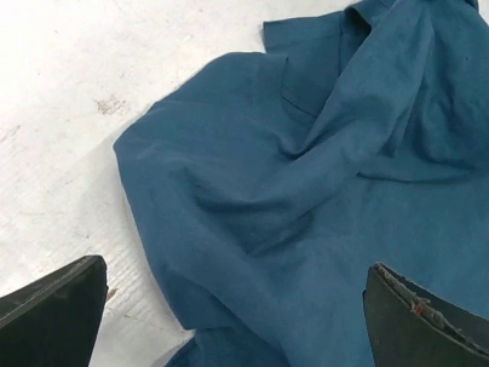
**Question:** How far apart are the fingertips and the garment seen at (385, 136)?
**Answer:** 6.9 inches

